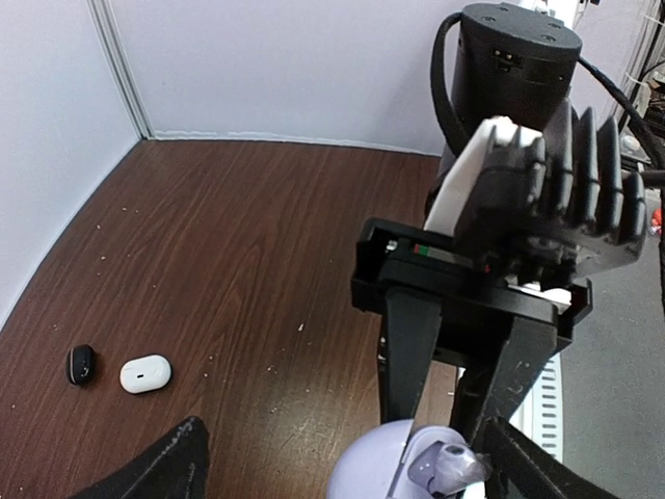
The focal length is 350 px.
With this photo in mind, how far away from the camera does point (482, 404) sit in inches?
4.18

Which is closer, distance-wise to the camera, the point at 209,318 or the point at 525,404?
the point at 525,404

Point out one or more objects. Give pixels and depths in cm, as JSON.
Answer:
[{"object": "case", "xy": [379, 473], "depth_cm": 8.4}, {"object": "earbud", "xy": [449, 464], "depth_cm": 8.9}]

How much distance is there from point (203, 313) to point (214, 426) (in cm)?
14.6

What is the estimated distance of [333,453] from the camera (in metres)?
0.311

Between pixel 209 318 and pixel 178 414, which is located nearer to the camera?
pixel 178 414

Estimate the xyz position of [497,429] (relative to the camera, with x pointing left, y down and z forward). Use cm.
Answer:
(-4.4, 4.7, 8.4)

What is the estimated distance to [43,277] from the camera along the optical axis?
464mm

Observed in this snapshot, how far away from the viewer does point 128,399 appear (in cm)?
34.4

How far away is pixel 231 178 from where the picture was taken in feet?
1.902

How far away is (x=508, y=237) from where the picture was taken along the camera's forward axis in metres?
0.064

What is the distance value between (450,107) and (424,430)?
0.139 meters

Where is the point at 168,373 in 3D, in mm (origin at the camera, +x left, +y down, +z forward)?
(197, 129, 353)

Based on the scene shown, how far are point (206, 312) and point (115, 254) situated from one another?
0.217m

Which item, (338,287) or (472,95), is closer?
(472,95)

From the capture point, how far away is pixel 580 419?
0.303 metres

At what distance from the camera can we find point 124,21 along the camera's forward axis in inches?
20.41

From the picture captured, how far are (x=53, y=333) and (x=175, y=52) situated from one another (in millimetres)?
571
